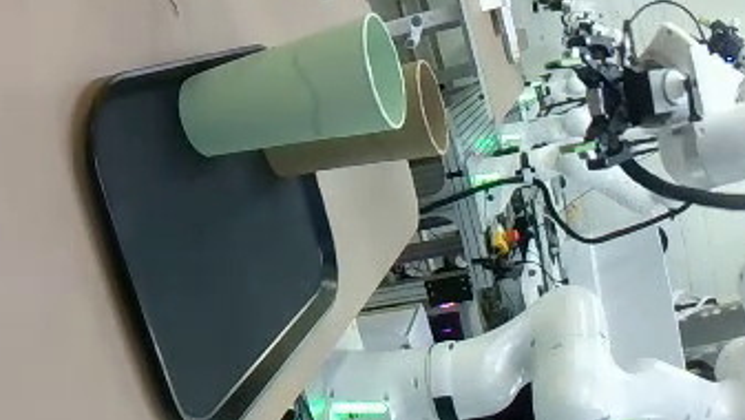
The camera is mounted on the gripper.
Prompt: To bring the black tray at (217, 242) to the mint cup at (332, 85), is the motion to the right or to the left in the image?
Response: Right.

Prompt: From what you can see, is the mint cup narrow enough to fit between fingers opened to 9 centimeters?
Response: Yep.

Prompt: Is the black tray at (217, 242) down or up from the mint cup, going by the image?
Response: Down.

